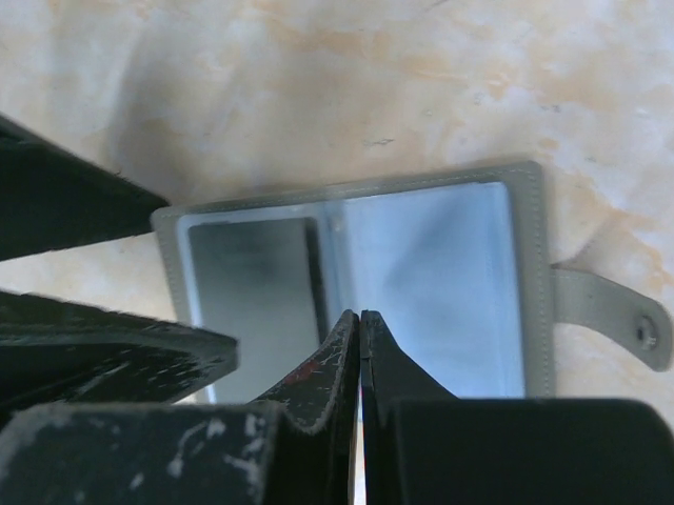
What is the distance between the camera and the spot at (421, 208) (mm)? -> The camera sees the spot at (421, 208) at a depth of 169 mm.
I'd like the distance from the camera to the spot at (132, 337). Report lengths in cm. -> The range from the camera to the spot at (132, 337) is 11.6 cm.
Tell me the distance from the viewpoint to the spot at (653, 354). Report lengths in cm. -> The estimated depth of the spot at (653, 354) from the camera is 16.2 cm.
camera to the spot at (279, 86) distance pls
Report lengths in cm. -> The depth of the spot at (279, 86) is 18.6 cm.
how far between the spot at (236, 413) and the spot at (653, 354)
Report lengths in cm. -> A straight line from the spot at (236, 413) to the spot at (653, 354) would be 18.2 cm long.
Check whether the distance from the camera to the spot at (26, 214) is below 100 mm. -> no
